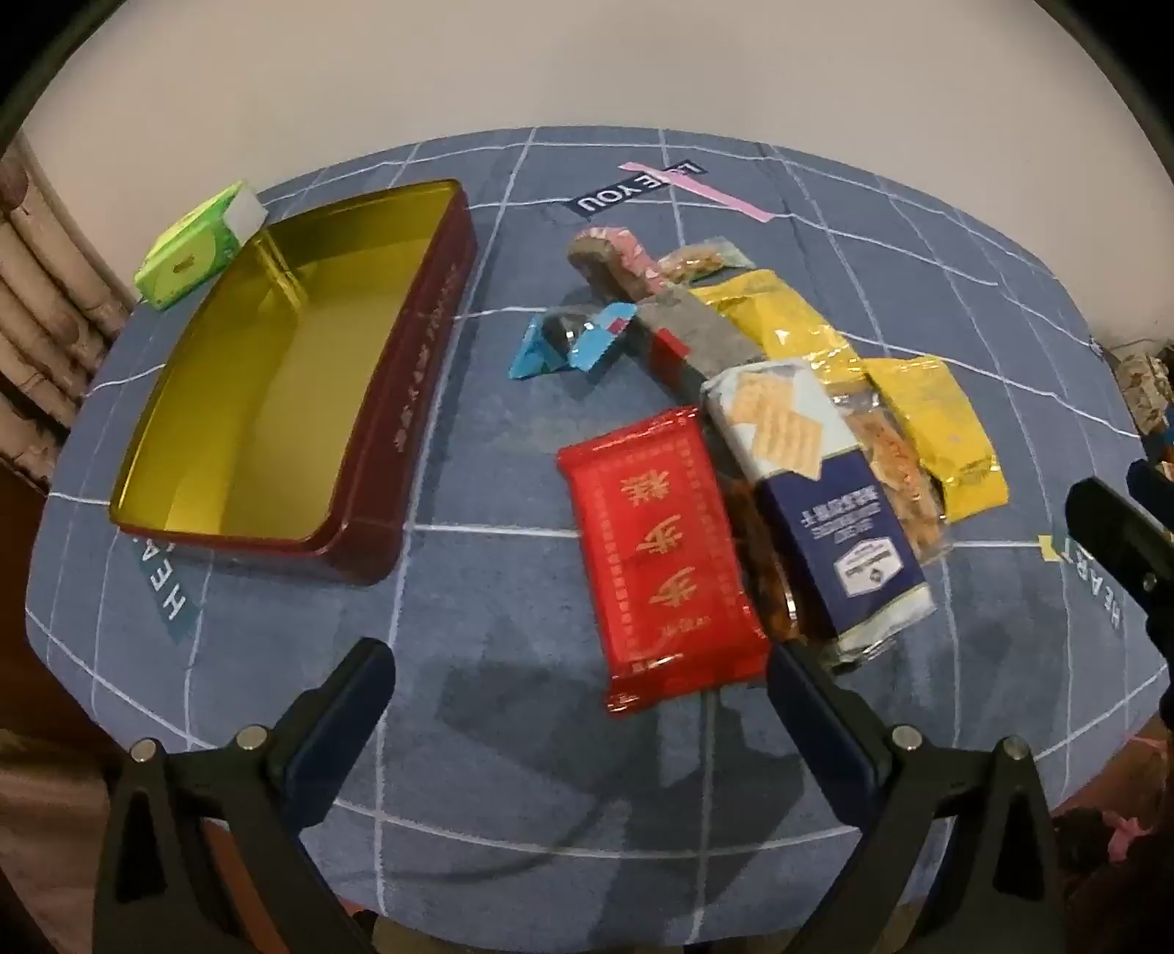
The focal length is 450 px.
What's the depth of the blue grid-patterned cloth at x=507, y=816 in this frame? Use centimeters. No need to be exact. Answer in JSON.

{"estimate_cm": 13}

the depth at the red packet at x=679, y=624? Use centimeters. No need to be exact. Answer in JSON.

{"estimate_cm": 14}

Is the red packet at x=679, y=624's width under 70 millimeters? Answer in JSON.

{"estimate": true}

